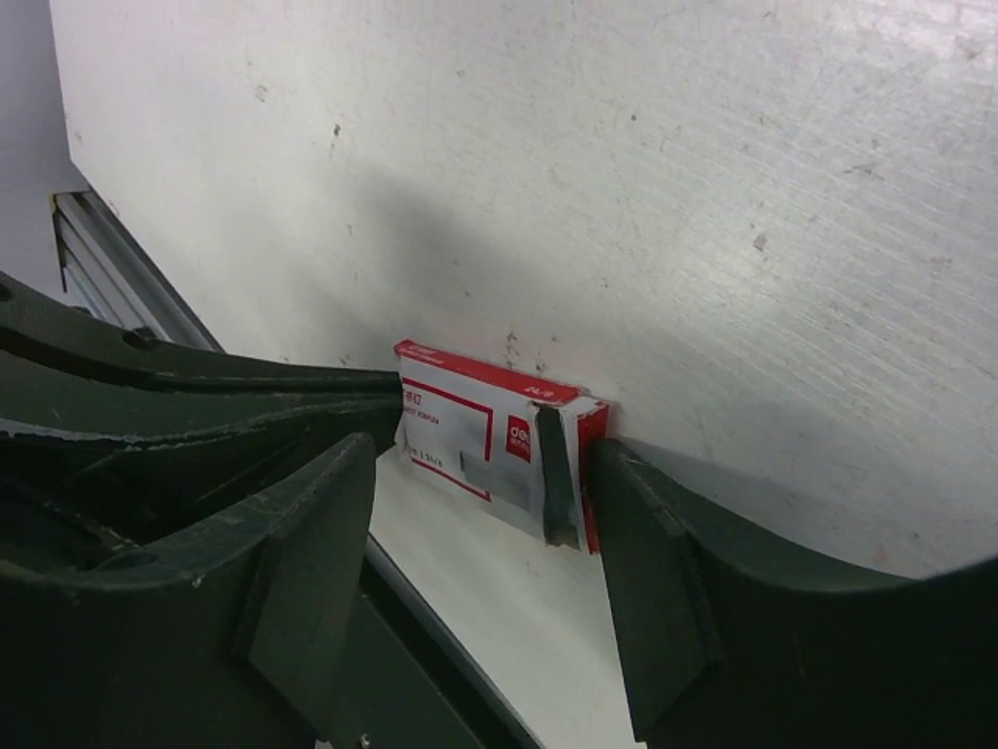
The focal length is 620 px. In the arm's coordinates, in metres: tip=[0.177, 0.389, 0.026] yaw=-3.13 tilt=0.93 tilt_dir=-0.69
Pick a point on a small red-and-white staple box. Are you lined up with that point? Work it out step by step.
Small red-and-white staple box: pixel (470, 420)
Going straight down, the gripper lands at: (511, 438)
Gap right in the picture ≈ -0.016 m
Gap up in the picture ≈ 0.000 m
Picture right, in the arm's axes = (cos(yaw), sin(yaw)) = (cos(-3.13), sin(-3.13)) = (-1.000, -0.012)
Picture up, in the arm's axes = (-sin(yaw), cos(yaw)) = (0.012, -1.000)
Move = gap right * picture right + gap up * picture up = -0.016 * (-1.000, -0.012) + 0.000 * (0.012, -1.000) = (0.016, 0.000) m
New position = tip + move = (0.177, 0.389) + (0.016, 0.000) = (0.193, 0.389) m
Length of the move = sqrt(0.016^2 + 0.000^2) = 0.016 m
Lined up (within 0.02 m)? 0.016 < 0.02, so yes
